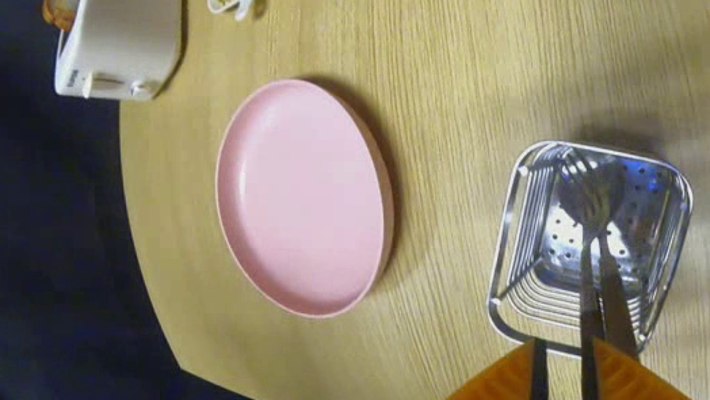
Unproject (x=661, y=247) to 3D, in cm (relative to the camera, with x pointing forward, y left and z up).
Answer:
(20.6, -16.9, -3.5)

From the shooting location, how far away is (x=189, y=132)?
1.692 feet

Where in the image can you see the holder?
(556, 252)

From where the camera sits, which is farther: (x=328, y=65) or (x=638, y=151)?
(x=328, y=65)

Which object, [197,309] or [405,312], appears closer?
[405,312]

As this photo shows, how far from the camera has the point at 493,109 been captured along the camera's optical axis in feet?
0.901

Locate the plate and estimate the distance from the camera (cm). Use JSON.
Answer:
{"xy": [304, 195], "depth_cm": 38.4}

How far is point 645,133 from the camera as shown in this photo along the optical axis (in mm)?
215

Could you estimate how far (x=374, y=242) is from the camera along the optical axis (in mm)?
338

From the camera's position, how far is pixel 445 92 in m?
0.297

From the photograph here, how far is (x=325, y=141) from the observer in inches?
14.11

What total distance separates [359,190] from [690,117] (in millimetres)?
239

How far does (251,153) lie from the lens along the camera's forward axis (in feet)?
1.362

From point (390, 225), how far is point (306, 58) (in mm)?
187

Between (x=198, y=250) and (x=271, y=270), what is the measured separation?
0.529 feet

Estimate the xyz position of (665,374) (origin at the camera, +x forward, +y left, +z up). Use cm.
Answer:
(22.7, -19.4, -14.7)

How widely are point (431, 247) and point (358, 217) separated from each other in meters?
0.064

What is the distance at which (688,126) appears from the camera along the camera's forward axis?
0.647 ft

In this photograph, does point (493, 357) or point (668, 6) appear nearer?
point (668, 6)
